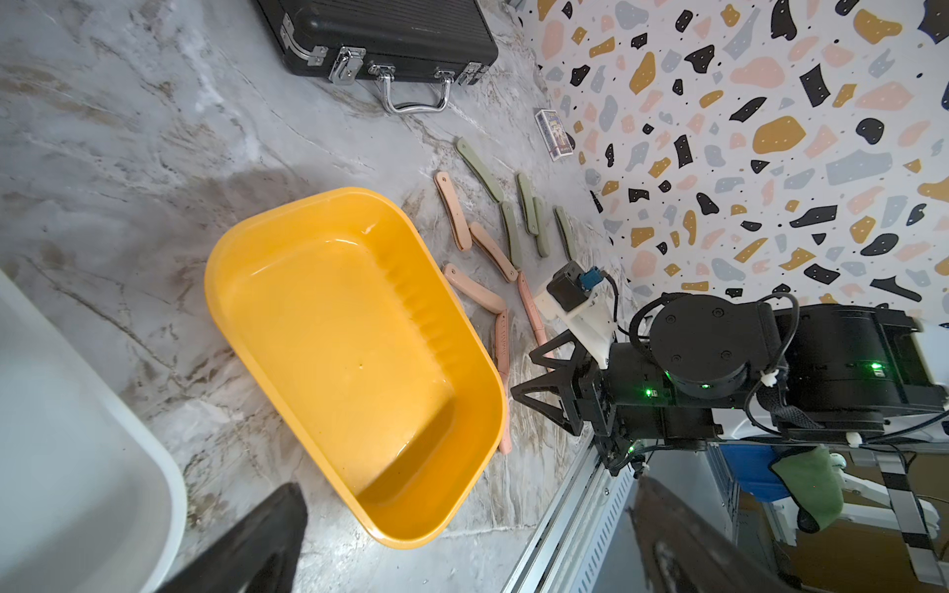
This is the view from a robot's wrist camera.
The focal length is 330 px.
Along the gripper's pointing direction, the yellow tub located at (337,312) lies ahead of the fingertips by 0.20 metres.
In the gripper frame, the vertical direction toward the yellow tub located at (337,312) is down.
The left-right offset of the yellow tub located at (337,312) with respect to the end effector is 0.11 metres to the left.
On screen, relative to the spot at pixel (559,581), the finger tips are higher.
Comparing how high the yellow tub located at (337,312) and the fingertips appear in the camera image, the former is higher.
